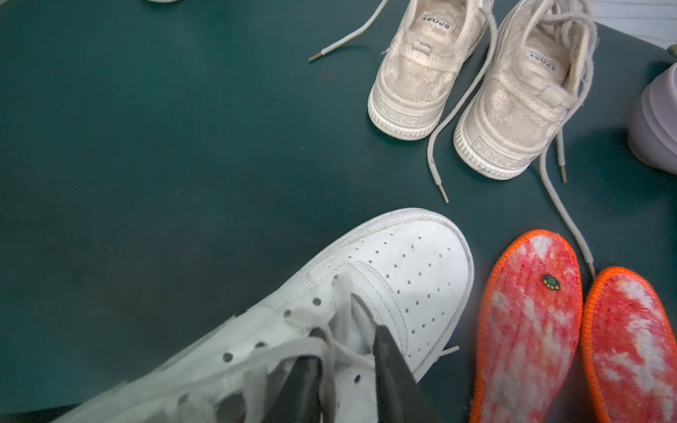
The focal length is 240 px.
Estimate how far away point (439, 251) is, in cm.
15.9
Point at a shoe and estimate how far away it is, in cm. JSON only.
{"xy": [391, 276], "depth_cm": 14.0}
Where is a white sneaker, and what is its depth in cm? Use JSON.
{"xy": [431, 53], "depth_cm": 19.3}
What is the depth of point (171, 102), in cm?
26.2
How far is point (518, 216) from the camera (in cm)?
23.8
